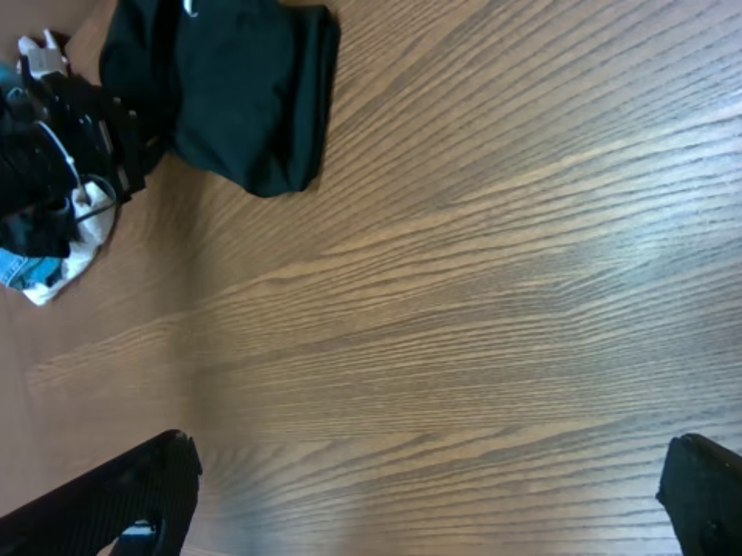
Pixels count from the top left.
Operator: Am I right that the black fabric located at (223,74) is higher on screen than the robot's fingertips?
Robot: Yes.
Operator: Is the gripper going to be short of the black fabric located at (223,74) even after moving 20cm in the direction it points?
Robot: yes
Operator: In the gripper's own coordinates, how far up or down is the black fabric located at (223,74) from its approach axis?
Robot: Go 2.0in up.
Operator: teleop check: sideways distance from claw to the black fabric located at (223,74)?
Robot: Just about 7.1in left.
